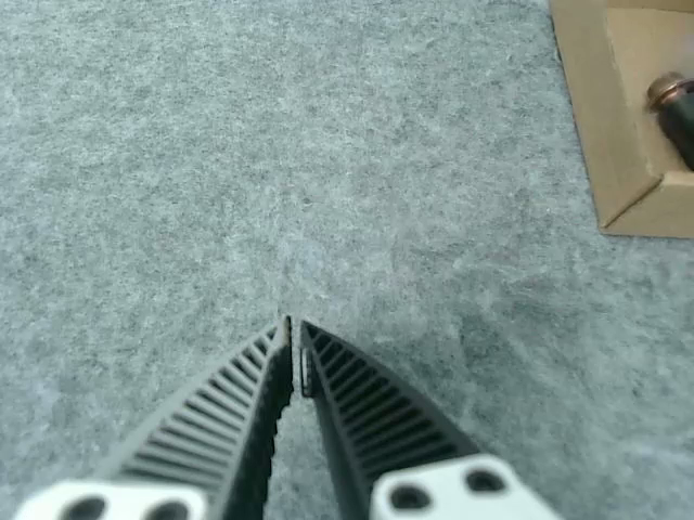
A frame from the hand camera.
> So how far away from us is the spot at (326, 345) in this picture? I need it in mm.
122 millimeters, roughly.
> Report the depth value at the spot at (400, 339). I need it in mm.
Roughly 174 millimeters from the viewpoint.
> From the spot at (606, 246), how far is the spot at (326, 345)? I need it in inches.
I'd say 5.1 inches.
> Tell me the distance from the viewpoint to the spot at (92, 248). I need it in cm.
It's about 18.1 centimeters away.
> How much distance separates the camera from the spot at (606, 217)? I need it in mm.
Depth: 193 millimeters.
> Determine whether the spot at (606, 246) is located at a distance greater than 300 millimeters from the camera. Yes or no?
No.
